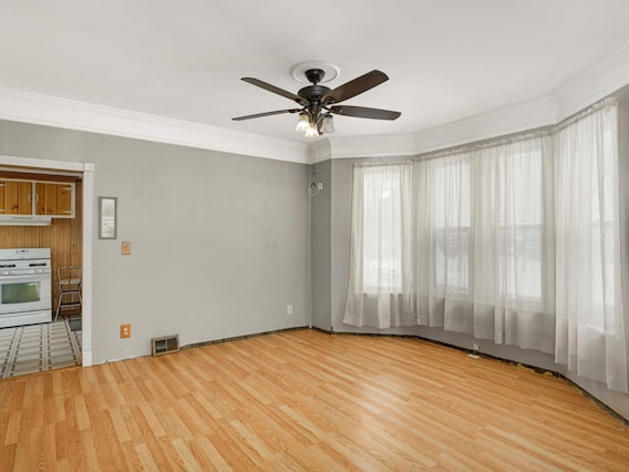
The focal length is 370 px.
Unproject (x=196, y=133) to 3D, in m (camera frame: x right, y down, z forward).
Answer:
(-1.43, -1.24, 4.47)

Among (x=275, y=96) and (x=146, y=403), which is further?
(x=275, y=96)

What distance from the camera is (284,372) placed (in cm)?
371

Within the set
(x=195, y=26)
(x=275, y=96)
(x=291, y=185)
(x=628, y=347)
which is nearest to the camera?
(x=195, y=26)

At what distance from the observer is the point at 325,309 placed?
17.6ft

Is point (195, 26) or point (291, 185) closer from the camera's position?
point (195, 26)

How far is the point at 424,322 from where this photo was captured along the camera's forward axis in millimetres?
4817

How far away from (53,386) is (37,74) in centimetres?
271

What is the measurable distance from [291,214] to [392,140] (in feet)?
5.65

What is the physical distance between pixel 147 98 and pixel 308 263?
10.1 ft

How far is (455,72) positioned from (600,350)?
2492 millimetres

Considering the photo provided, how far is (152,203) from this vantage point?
13.8 feet

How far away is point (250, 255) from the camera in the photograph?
5.01 meters

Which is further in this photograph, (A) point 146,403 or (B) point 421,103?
(B) point 421,103

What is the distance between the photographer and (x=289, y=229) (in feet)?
17.7

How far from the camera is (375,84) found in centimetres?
237

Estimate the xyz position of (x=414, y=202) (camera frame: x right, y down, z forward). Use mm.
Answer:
(1305, -442, 4950)

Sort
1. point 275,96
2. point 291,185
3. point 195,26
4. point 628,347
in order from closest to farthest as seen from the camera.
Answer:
point 195,26, point 628,347, point 275,96, point 291,185

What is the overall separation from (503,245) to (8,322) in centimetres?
675

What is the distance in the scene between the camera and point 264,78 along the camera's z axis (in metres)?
3.11

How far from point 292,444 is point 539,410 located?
6.52 ft

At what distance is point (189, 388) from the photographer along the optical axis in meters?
3.29

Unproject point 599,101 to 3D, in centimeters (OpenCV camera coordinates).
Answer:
(229, -108, 310)
